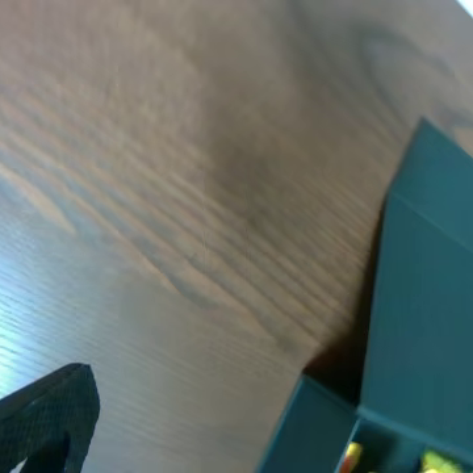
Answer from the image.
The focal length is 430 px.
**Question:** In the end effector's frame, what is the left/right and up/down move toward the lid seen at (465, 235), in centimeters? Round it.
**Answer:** 17 cm right; 10 cm down.

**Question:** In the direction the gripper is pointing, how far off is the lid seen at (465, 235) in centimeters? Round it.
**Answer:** About 29 cm.

